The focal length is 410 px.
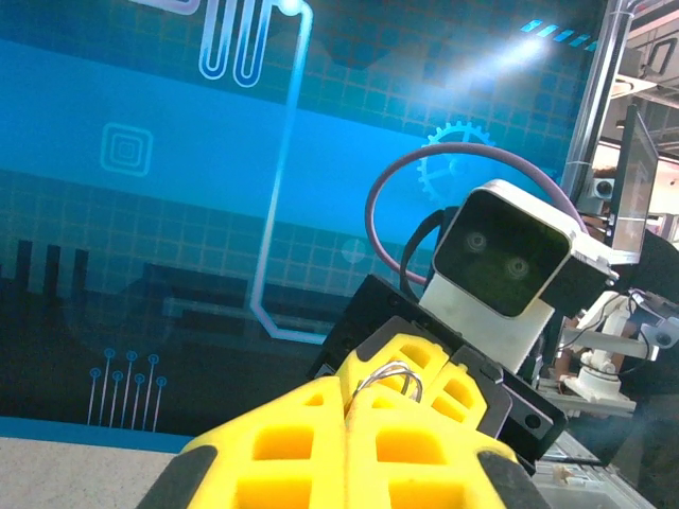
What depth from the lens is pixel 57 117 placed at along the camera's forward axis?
63.3cm

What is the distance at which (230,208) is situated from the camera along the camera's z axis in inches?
27.14

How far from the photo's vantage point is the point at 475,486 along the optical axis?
2.15 inches

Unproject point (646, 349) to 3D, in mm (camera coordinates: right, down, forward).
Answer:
(566, 176, 753)

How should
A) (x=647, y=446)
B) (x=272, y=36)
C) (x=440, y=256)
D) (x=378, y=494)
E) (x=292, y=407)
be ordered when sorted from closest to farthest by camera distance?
(x=378, y=494), (x=292, y=407), (x=440, y=256), (x=272, y=36), (x=647, y=446)

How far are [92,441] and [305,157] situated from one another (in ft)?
1.926

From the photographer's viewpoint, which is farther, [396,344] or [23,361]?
[23,361]

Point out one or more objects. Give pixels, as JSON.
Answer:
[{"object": "silver keyring", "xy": [389, 379]}]

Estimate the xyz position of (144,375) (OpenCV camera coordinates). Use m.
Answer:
(-0.339, 0.213, 0.714)

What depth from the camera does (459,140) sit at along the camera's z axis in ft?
2.380

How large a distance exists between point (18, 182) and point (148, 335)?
313mm

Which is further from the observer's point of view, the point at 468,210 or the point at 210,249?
the point at 210,249

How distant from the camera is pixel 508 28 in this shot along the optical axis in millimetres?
708

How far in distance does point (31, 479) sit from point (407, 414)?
2.345ft

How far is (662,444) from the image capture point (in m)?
1.229

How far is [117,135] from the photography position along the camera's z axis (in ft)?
2.127

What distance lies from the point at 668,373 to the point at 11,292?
63.88 inches

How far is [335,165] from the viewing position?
70.3 cm
